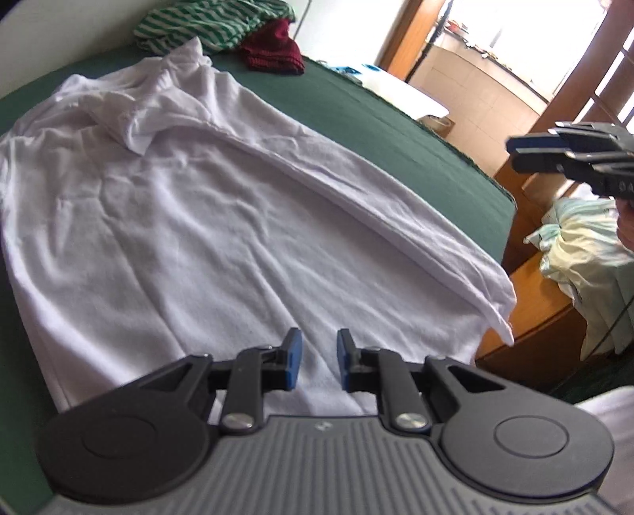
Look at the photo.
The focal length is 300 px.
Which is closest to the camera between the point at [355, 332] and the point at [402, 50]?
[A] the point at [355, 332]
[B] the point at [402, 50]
[A] the point at [355, 332]
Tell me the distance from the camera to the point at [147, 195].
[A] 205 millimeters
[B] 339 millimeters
[A] 205 millimeters
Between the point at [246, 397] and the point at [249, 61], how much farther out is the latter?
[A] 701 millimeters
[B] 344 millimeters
[B] 344 millimeters
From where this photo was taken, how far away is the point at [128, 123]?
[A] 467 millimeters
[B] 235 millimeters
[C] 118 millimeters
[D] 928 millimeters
[B] 235 millimeters
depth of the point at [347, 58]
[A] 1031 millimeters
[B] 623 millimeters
[A] 1031 millimeters
